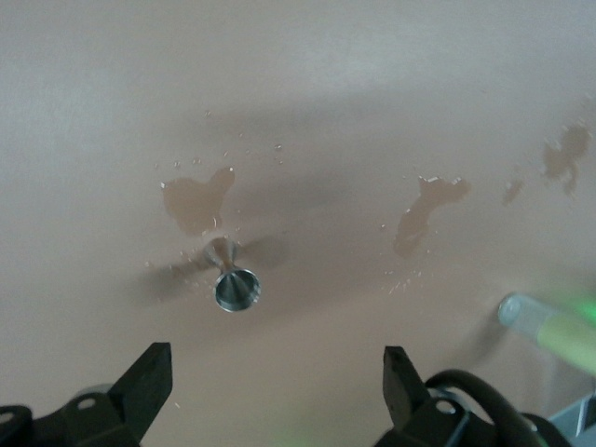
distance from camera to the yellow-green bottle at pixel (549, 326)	632 mm
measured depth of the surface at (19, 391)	431 mm
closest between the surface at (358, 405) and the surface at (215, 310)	The surface at (215, 310)
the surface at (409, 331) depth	642 mm
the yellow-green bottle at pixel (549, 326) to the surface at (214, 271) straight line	586 mm
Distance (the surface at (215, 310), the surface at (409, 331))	350 mm
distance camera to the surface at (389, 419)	687 mm
